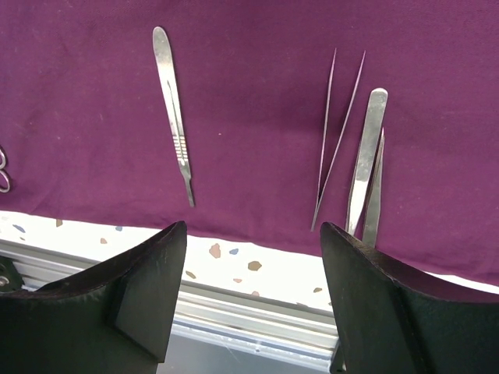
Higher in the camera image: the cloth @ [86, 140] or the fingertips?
The cloth @ [86, 140]
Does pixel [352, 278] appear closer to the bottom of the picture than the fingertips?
Yes
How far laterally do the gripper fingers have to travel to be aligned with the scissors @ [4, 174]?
Left 0.238 meters
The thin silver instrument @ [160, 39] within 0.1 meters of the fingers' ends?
No
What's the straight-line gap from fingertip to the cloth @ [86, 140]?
~0.178 meters
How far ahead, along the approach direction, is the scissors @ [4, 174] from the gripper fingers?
~0.114 meters
